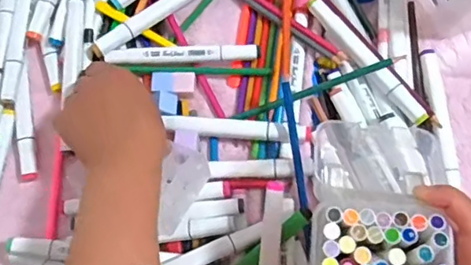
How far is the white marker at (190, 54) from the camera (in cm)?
51.2
